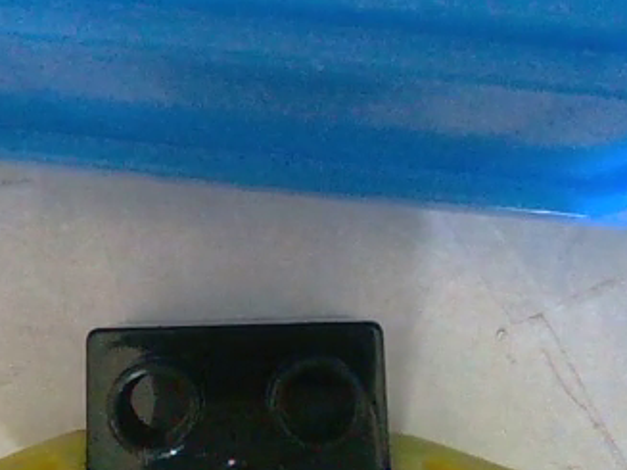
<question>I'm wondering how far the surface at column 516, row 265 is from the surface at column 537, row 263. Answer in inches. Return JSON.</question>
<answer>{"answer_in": 0.1}</answer>
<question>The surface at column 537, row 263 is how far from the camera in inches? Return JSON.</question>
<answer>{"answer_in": 4.0}</answer>
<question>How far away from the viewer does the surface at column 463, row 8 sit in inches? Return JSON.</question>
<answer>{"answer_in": 1.8}</answer>
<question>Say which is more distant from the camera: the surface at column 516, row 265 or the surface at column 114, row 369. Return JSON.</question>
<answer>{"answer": "surface at column 516, row 265"}</answer>
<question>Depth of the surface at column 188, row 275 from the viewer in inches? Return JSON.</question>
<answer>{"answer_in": 3.9}</answer>
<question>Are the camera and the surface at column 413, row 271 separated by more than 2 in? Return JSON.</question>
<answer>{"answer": true}</answer>
